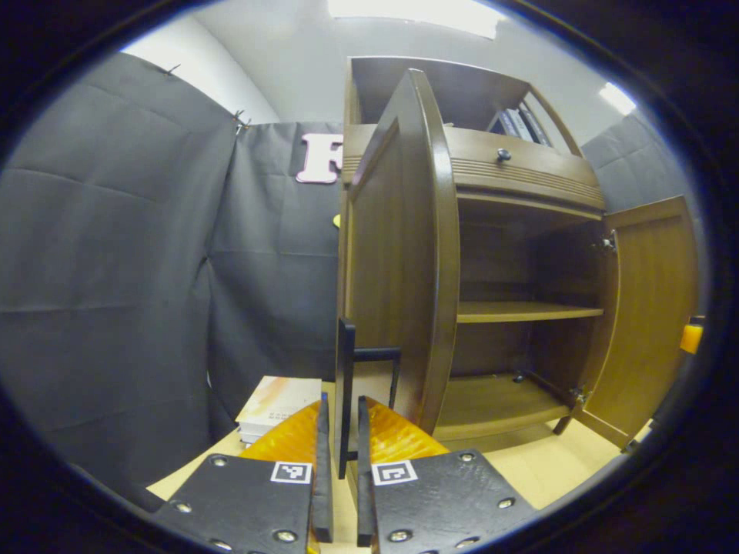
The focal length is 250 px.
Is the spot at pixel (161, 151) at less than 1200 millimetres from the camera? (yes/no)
Yes.
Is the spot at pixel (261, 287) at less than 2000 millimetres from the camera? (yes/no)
Yes.
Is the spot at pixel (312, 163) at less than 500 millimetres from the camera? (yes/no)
No.
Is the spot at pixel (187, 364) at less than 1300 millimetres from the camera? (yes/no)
Yes.
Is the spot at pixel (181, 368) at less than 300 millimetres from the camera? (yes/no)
No.
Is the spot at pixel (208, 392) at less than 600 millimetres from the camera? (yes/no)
No.
